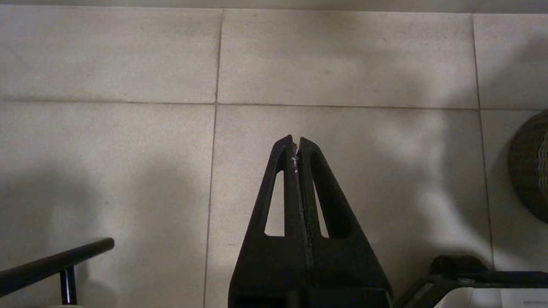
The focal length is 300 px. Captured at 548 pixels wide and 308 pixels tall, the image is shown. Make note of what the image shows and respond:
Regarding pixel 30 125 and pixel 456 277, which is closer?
pixel 456 277

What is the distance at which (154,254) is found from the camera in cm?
63.4

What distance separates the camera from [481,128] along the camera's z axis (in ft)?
2.194

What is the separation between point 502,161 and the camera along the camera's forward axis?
656mm

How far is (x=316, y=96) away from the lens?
68.5 cm

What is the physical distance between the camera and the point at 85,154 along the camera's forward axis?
669mm

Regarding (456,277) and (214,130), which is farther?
(214,130)

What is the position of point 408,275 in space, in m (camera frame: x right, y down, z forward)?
(0.278, 0.251, 0.621)

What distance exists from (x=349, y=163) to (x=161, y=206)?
0.419 metres

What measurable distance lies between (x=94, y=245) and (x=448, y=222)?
0.723 metres

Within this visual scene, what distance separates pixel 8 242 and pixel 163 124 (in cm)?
42.7

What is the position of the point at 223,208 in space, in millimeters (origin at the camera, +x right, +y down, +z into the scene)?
(-109, 118, 647)

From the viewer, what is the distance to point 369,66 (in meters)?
0.694

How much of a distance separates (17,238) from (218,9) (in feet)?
2.246

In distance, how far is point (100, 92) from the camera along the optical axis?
69.0 centimetres

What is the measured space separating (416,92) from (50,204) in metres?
0.853

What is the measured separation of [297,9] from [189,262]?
2.031ft

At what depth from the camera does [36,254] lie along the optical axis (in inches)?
25.23

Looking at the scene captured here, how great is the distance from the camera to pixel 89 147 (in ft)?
2.202

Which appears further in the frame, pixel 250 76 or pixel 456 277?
pixel 250 76

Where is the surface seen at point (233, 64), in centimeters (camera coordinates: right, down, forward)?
(-9.3, -20.6, 69.8)
